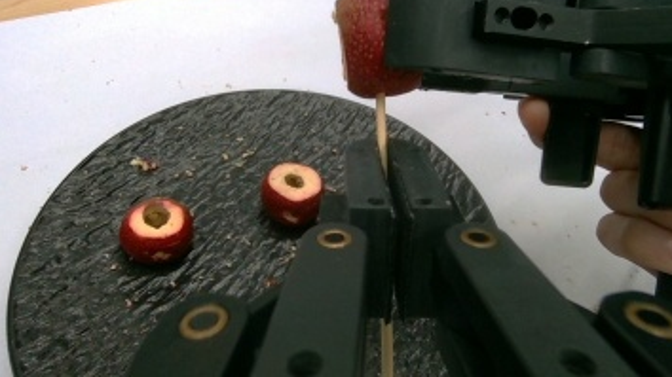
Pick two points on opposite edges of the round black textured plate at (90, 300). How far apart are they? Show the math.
True span ≈ 19.8 cm
Edge pixels: (8, 319), (368, 108)
Span in the image = √((368 − 8)² + (319 − 108)²) = 417 px
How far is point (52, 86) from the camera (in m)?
0.27
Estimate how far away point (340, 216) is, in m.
0.08
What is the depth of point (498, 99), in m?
0.33
